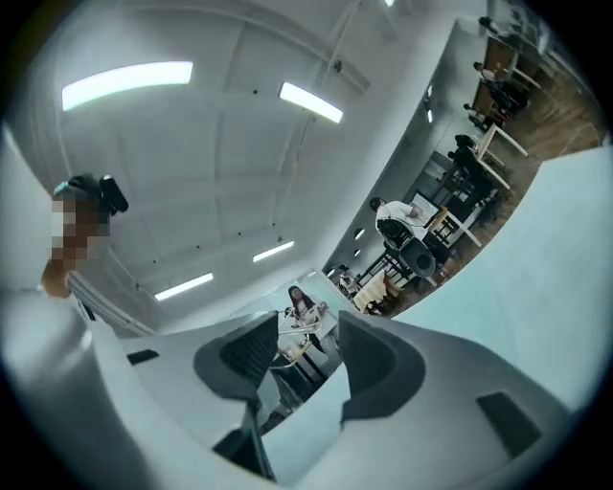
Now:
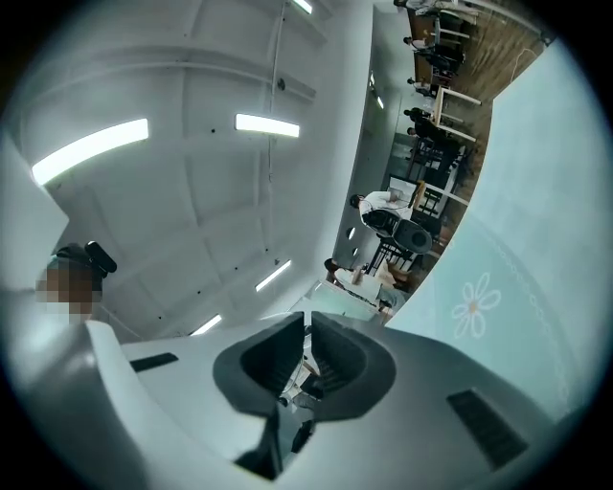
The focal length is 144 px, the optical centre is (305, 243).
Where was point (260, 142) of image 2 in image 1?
[298, 116]
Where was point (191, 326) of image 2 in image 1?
[182, 277]
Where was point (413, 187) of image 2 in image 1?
[434, 210]
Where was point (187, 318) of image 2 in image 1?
[180, 268]
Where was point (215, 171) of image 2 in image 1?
[246, 134]
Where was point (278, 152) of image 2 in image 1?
[313, 132]
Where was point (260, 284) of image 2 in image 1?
[258, 255]
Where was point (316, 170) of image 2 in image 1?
[345, 162]
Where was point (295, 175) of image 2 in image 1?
[323, 160]
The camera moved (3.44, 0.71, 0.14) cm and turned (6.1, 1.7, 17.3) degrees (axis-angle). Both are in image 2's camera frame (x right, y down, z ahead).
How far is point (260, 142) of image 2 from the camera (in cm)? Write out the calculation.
In image 1: (298, 116)
Lens distortion: too large to triangulate
Estimated depth ≈ 263.9 cm
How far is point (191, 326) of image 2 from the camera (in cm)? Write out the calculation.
In image 1: (182, 277)
Lens distortion: too large to triangulate
Estimated depth ≈ 294.4 cm
